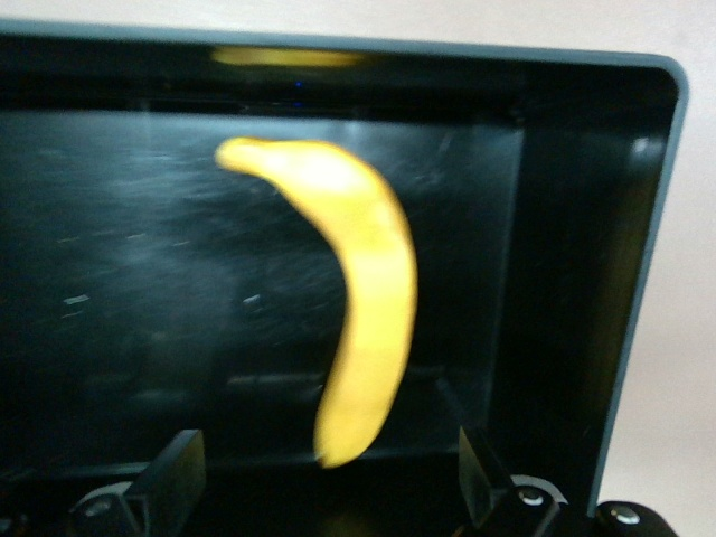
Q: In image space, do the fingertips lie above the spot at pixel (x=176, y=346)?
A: No
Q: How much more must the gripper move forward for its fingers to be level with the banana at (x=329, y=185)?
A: Approx. 5 centimeters
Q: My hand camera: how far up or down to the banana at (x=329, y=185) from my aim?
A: 10 centimeters up
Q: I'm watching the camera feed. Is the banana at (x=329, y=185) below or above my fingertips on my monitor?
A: Above
